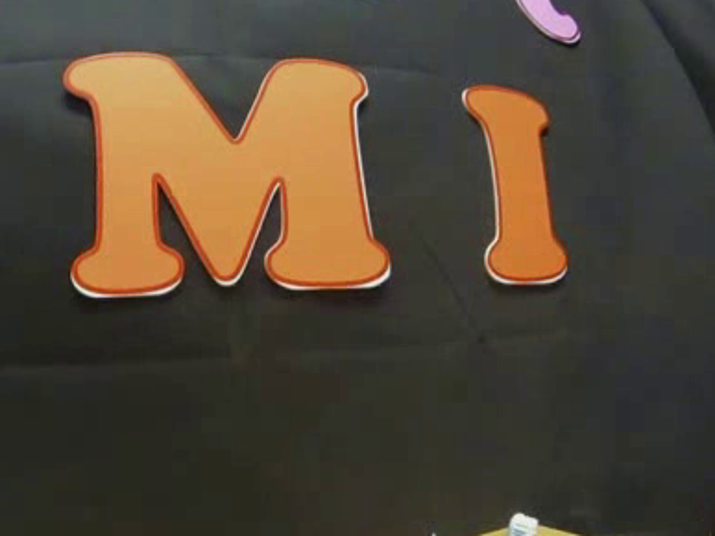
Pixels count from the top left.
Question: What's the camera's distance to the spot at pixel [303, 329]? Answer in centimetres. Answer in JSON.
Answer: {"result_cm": 55.5}

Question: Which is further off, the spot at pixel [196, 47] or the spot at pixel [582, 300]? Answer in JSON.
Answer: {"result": "spot at pixel [582, 300]"}

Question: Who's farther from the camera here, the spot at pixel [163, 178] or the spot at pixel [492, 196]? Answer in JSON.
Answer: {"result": "spot at pixel [492, 196]"}

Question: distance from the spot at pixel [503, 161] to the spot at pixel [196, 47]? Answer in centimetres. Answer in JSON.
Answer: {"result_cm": 37.3}

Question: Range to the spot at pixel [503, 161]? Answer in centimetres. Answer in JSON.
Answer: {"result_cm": 69.5}

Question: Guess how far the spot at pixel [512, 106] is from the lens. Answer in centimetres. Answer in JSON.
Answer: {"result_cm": 72.4}

